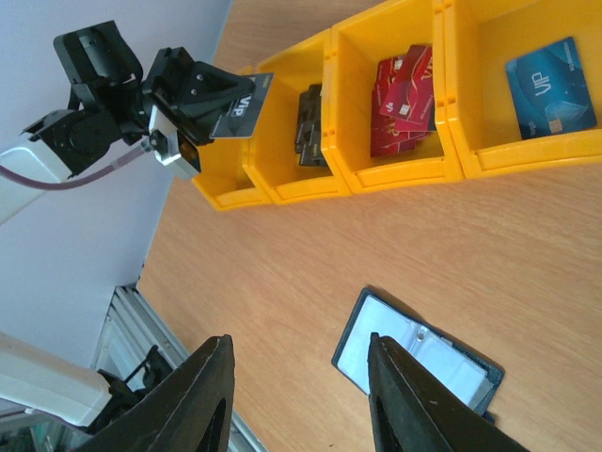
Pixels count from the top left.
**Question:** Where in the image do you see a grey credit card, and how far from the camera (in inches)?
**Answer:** (x=237, y=110), 15.3 inches

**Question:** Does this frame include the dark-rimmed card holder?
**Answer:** yes

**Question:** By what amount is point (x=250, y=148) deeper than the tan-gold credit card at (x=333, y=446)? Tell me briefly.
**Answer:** I can't see the tan-gold credit card here.

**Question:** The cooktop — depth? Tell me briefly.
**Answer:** I can't find the cooktop in this picture.

